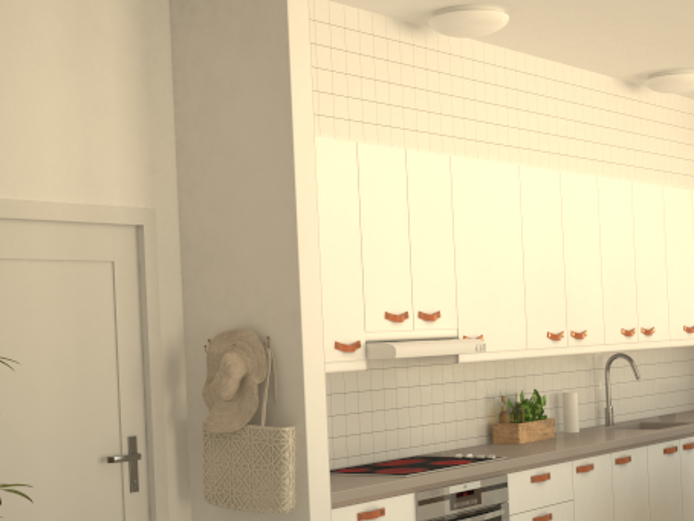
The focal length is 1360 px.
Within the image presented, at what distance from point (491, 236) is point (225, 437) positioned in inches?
77.6

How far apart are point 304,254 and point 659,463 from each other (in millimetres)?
3102

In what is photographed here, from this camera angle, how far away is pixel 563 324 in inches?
274

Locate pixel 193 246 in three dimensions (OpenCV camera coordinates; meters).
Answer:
(-0.59, -0.05, 5.30)

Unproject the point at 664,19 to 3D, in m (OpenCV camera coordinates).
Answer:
(1.45, -1.10, 6.19)

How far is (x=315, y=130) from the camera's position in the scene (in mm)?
5529

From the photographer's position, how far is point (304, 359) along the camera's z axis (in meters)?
4.94

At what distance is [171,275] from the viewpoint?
530cm

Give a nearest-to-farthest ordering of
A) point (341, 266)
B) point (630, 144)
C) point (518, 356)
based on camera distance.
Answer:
point (341, 266)
point (518, 356)
point (630, 144)

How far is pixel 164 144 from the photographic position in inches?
210

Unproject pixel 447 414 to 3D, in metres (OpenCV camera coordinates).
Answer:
(0.50, 0.76, 6.67)

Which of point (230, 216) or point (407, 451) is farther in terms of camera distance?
point (407, 451)

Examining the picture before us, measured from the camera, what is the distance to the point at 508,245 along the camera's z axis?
6.59 metres

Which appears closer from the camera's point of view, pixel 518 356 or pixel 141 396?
pixel 141 396

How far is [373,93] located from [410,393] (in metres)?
1.49

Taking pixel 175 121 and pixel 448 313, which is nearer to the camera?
pixel 175 121

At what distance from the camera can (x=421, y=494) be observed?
550 cm

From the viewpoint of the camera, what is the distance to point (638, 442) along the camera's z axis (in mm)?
6973

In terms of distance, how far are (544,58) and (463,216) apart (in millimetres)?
1180

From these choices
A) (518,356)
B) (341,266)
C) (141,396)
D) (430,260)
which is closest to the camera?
(141,396)

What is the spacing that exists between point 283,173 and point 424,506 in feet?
4.98

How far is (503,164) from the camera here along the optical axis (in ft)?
21.7

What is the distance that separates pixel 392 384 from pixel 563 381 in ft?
5.24
